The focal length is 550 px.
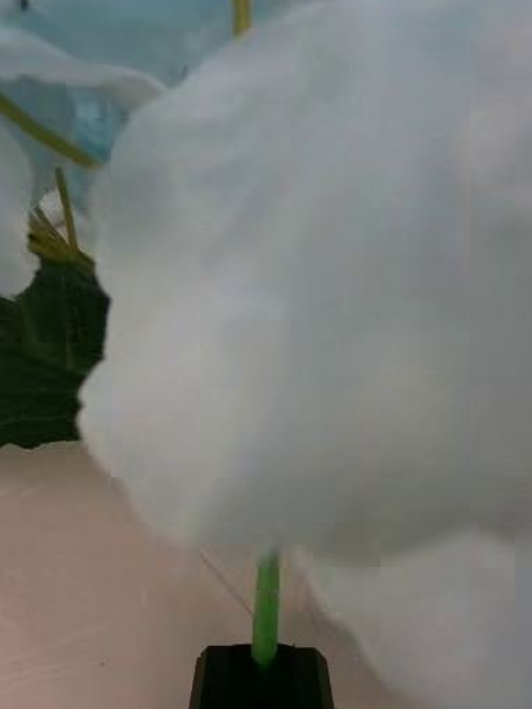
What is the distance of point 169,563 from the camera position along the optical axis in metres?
0.12

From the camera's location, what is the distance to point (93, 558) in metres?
0.12

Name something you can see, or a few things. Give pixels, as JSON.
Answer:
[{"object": "dark green leaf", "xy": [9, 375]}]

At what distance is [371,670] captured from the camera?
0.12 metres

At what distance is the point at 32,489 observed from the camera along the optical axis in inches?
4.93

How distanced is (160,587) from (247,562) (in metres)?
0.02

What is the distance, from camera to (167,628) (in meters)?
0.12

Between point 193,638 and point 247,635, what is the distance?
0.01m

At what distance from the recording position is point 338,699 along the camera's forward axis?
11.5 centimetres

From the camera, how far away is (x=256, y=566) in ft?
0.39

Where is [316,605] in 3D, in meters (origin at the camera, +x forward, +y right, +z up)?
(0.118, 0.011, -0.055)

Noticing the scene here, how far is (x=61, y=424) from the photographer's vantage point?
0.12m

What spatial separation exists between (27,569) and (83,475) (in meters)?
0.02

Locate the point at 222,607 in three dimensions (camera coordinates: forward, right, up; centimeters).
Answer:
(11.9, -1.0, -5.6)

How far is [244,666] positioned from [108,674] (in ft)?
0.14
